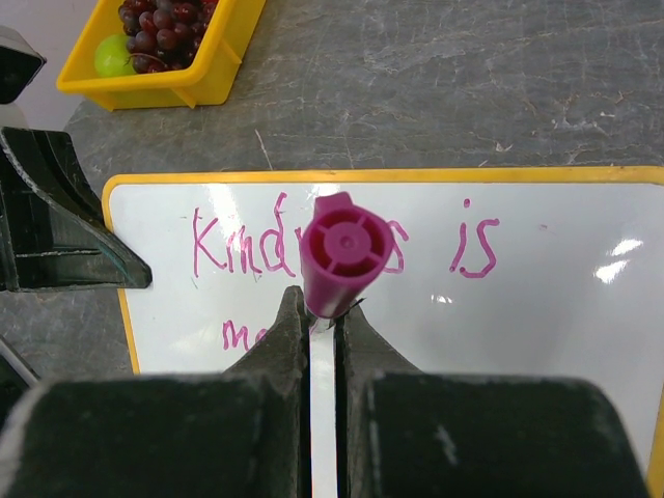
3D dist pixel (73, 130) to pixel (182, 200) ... 47 centimetres
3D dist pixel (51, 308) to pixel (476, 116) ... 48 centimetres
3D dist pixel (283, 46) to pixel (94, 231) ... 31 centimetres
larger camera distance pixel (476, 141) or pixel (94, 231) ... Pixel (476, 141)
